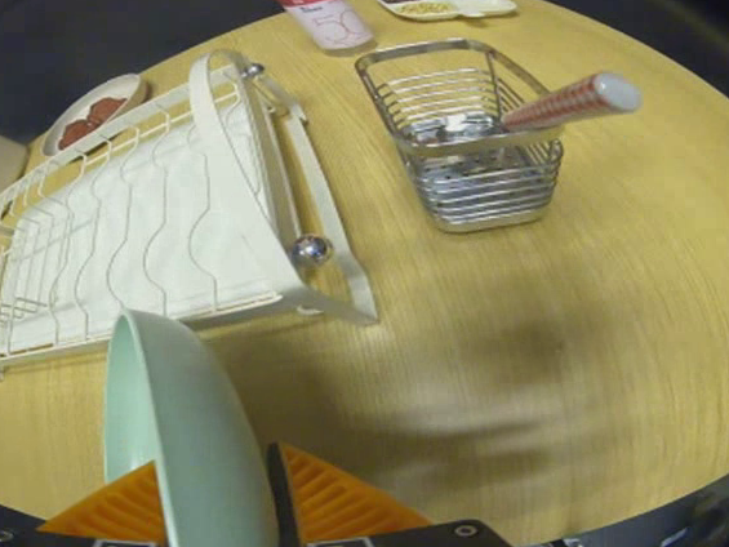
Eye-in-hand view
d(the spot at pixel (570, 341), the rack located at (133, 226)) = 373 mm
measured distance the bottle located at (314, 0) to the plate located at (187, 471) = 401 mm
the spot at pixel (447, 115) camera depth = 309 mm
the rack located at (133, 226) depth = 348 mm
